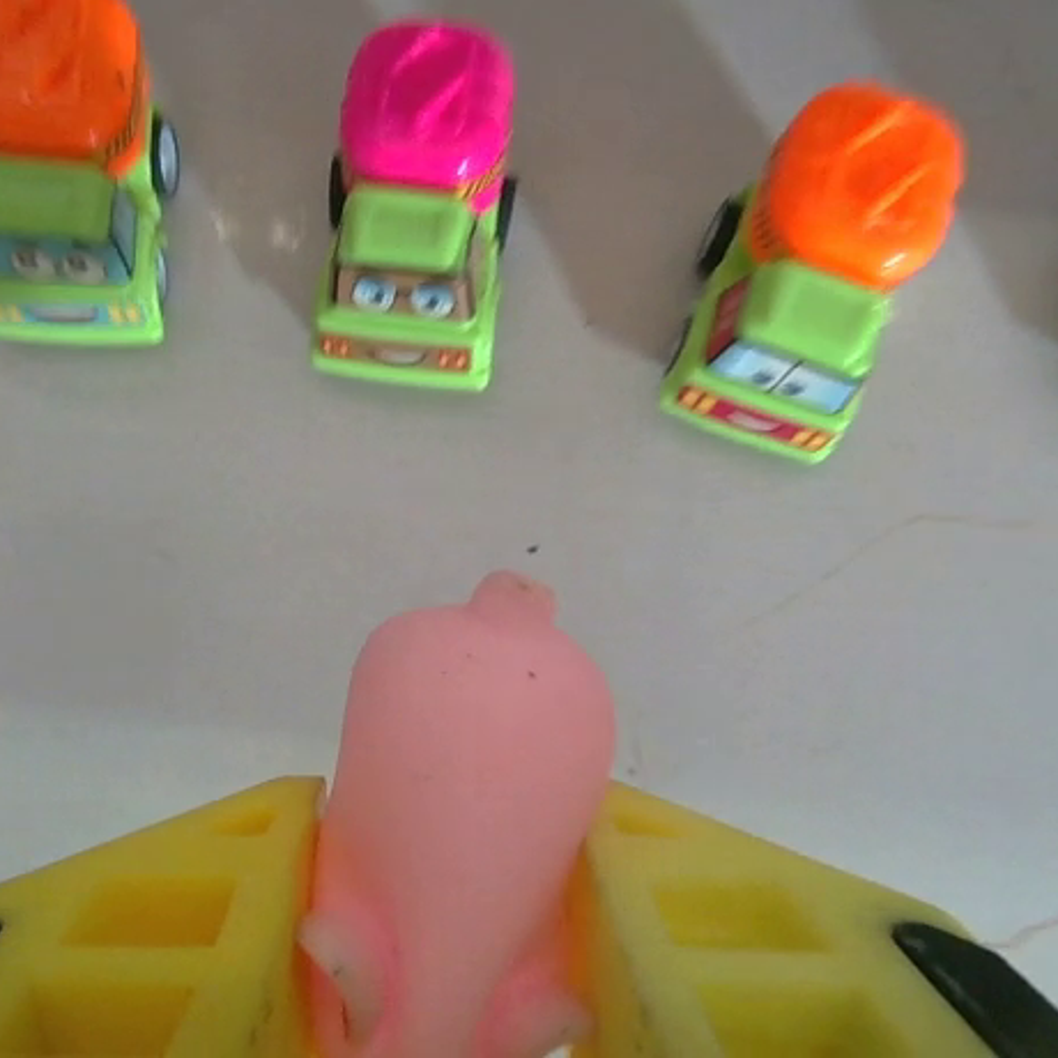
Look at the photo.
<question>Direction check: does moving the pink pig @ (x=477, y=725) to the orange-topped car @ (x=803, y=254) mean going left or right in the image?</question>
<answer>Right.</answer>
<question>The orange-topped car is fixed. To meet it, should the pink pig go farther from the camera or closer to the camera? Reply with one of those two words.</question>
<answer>Farther.</answer>
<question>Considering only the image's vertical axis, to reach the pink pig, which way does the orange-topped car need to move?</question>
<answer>Down.</answer>
